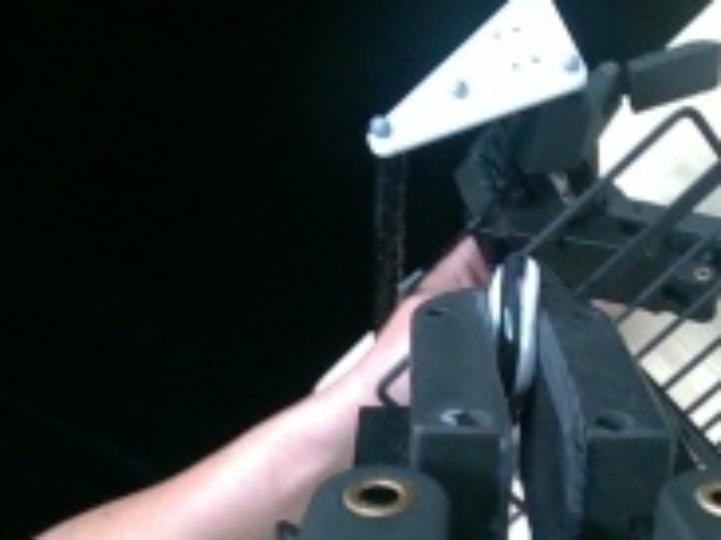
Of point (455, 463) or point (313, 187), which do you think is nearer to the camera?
point (455, 463)

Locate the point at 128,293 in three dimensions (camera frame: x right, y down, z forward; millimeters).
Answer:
(-318, 34, 1204)

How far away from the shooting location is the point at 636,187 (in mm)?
439

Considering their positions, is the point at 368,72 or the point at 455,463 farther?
the point at 368,72

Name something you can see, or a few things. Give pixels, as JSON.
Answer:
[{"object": "thin white handle", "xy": [514, 317]}]

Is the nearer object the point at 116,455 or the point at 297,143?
the point at 297,143

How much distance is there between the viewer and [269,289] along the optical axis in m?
1.25

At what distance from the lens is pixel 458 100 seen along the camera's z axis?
277 mm

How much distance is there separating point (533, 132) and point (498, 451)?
0.745 feet

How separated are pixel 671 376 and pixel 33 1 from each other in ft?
2.79

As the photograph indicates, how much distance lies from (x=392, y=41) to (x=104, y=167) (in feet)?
1.29

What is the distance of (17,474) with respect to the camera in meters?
1.28

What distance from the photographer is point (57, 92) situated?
1.03 m

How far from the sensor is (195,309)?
48.92 inches

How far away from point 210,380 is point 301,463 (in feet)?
3.21

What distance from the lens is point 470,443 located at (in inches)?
2.98

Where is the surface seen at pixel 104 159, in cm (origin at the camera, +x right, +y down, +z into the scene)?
(-31.4, -13.6, 108.7)

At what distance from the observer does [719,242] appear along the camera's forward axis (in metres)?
0.28
